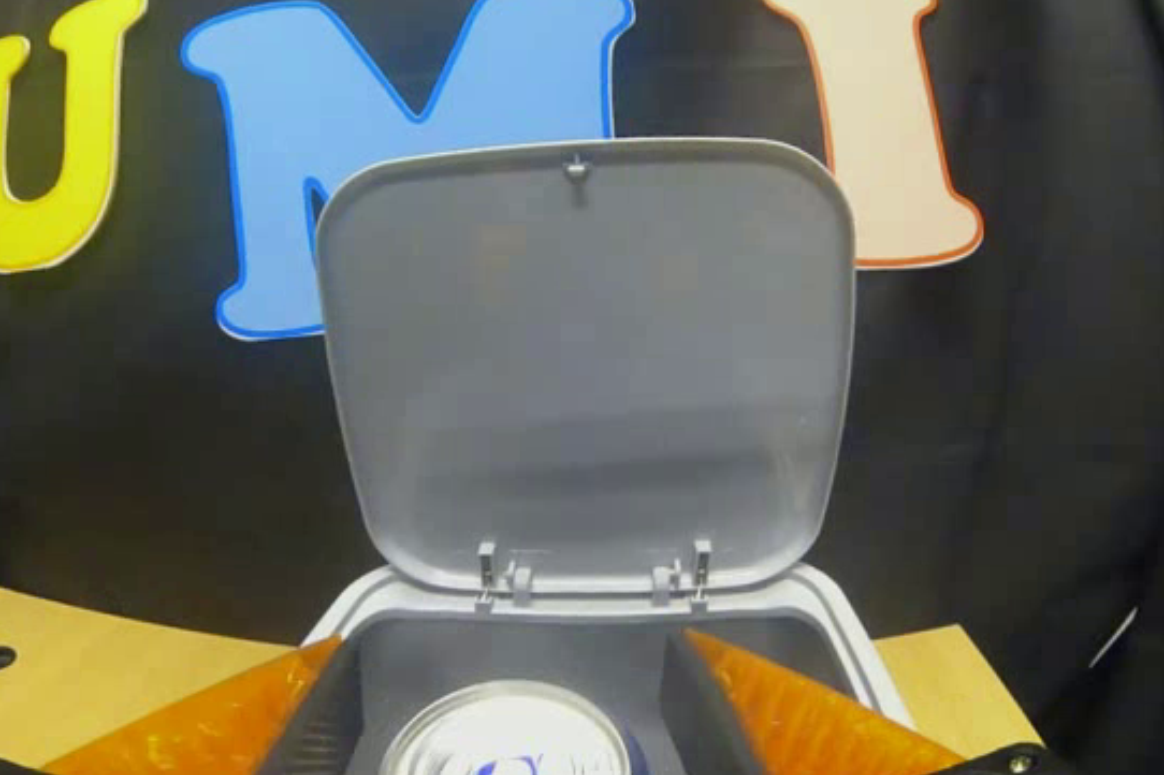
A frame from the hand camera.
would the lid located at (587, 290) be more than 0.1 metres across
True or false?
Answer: true
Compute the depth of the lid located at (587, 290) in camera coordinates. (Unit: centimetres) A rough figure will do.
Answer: 24
